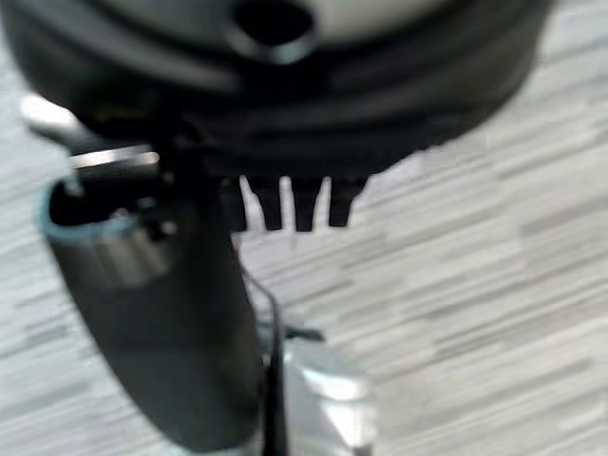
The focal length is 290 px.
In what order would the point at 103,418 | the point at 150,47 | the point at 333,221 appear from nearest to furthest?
the point at 150,47 < the point at 333,221 < the point at 103,418

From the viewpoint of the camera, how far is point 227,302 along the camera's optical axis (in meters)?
0.069

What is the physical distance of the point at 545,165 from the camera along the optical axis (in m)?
0.635

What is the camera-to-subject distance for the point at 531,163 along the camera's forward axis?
635 mm

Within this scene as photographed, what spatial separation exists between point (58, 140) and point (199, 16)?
0.118 feet

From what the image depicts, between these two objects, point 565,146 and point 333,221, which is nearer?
point 333,221

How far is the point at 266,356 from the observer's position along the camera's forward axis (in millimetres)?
97

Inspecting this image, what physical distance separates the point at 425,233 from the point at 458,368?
319mm

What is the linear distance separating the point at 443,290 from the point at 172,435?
26.07 inches

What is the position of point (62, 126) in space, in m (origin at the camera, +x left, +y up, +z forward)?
(0.045, 0.020, 0.053)

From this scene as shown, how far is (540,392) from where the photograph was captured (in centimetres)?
66.1

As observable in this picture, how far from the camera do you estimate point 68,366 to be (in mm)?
607

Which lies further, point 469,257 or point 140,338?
point 469,257

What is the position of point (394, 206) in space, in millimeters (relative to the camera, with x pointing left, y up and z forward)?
(-202, 65, 634)

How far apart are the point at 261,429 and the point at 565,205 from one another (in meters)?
0.826

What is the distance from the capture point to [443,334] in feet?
2.117

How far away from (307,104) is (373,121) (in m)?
0.013

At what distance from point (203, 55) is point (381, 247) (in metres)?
0.621

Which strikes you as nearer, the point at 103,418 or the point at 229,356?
the point at 229,356

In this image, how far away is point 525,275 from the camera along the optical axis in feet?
2.117

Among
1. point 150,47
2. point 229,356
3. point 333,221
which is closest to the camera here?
point 150,47

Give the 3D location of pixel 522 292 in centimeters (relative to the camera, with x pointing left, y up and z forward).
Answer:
(-49.7, -12.8, 64.7)

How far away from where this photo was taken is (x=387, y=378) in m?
0.643
